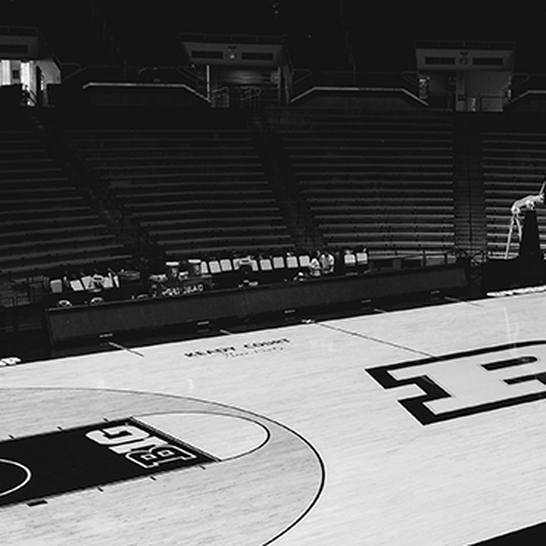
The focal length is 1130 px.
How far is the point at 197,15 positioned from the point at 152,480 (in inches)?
1036

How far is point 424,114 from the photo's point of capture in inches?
1458

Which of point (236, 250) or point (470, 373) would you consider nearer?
point (470, 373)

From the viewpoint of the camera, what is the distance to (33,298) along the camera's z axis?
25.2m

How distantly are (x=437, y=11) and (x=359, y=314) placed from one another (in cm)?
1813

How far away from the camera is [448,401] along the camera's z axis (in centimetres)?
1836

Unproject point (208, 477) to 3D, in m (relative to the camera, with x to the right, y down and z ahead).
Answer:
(-0.83, 2.64, 14.78)

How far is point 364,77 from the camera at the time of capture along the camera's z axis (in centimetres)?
3833

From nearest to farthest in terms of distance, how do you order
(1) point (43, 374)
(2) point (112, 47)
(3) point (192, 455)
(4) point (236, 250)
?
(3) point (192, 455) < (1) point (43, 374) < (4) point (236, 250) < (2) point (112, 47)

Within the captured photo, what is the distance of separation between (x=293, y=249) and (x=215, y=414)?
13.9 m

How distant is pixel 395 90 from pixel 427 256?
886 centimetres

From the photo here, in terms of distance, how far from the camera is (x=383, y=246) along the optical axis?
31756 millimetres

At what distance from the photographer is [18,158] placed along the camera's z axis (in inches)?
1225

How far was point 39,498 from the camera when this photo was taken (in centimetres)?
1406

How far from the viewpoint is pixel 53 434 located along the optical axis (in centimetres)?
1650

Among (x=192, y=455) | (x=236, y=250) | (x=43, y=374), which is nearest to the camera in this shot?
(x=192, y=455)

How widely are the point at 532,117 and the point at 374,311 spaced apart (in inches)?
554

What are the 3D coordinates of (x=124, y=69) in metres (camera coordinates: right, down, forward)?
(-4.72, -6.47, 36.03)

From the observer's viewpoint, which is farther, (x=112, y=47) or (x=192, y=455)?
(x=112, y=47)

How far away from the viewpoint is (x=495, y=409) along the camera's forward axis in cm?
1785

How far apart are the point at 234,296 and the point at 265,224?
7.24 m

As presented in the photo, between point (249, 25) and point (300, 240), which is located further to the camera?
point (249, 25)

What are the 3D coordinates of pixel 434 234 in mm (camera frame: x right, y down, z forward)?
(4667, -1105, 32358)
